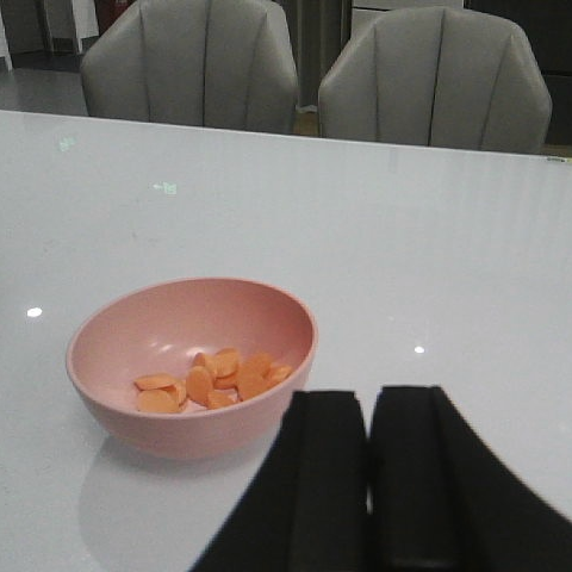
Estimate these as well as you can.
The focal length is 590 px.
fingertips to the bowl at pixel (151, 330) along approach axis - 23.9 centimeters
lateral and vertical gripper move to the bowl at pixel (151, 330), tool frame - left: 13.4 centimeters, down: 9.5 centimeters
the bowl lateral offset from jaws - left: 13.4 centimeters
